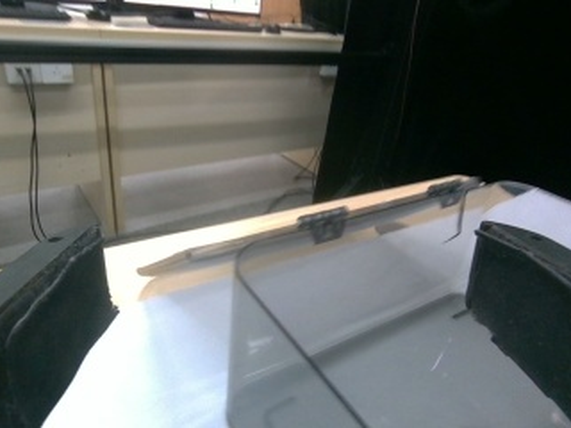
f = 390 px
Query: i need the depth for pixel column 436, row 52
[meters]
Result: 1.306 meters.
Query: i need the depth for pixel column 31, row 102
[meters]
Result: 1.038 meters.
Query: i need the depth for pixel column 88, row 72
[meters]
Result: 1.121 meters.
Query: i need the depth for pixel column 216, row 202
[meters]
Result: 1.813 meters.
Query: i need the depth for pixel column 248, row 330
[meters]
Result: 0.148 meters.
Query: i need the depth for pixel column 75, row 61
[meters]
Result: 0.786 meters.
